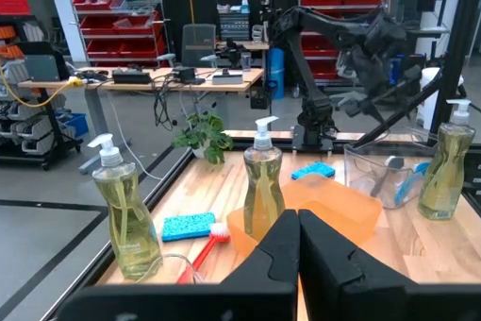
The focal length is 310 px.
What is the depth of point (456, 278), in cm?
50.9
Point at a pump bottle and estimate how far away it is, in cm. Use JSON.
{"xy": [133, 237], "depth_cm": 48.4}
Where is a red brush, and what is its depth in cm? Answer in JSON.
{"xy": [219, 231], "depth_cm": 57.7}
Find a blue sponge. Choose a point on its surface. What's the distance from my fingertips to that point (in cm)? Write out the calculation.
Where the fingertips would meet: pixel (299, 226), depth ≈ 11.0 cm
Blue sponge: pixel (188, 226), depth ≈ 61.9 cm
Forward = object depth - fingertip depth = 61.9 - 11.0 = 50.9 cm
Right of the fingertips ≈ -17.9 cm
Down from the fingertips ≈ 8.9 cm
Total distance = √(forward² + right² + down²) = √(50.9² + (-17.9)² + 8.9²) = 54.7 cm
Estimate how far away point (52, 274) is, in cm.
163.6
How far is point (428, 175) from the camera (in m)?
0.65
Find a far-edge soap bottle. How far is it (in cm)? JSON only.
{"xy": [263, 204], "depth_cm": 49.5}
